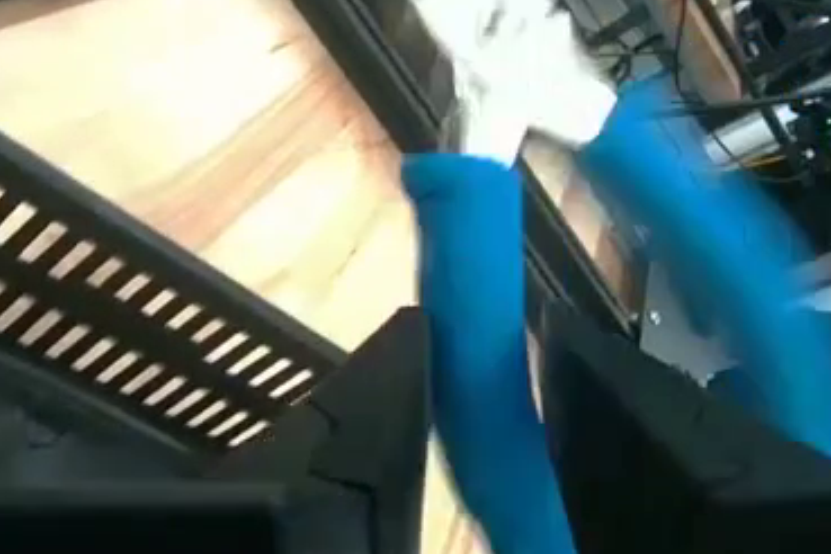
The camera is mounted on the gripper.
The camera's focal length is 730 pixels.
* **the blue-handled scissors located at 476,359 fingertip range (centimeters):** 0.8
